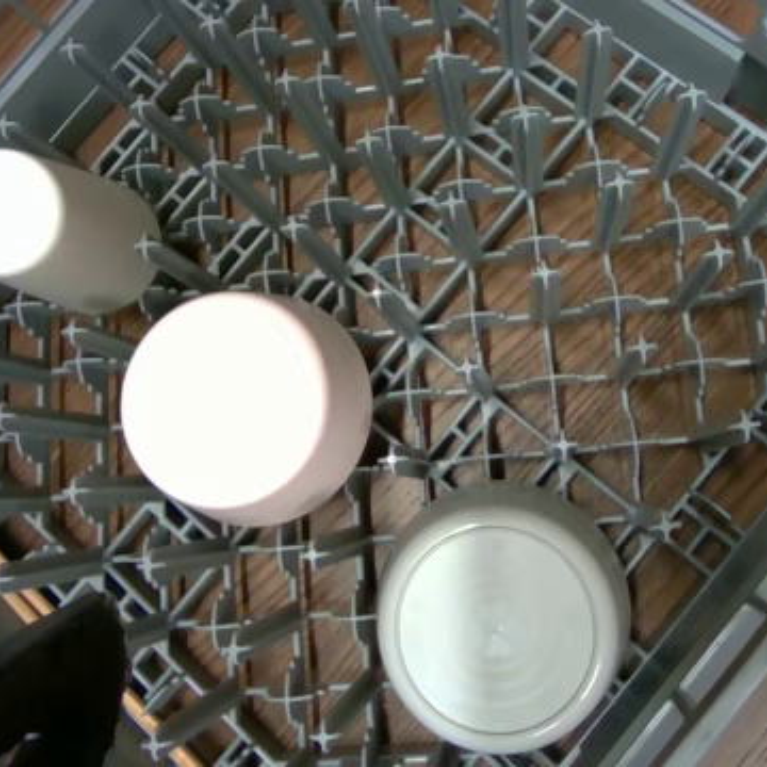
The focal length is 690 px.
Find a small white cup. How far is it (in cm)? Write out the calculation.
Location: (43, 224)
Edge pixels: (23, 291), (73, 167)
Size in pixels = sqrt((73 - 23)^2 + (291 - 167)^2) = 134 px
Actual size: about 6.2 cm
Distance = focal length * actual size / size in pixels = 690 * 6.2 / 134 = 31.9 cm
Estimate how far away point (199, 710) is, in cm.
33.3
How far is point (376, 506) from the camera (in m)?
0.383
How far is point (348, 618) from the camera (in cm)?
36.2
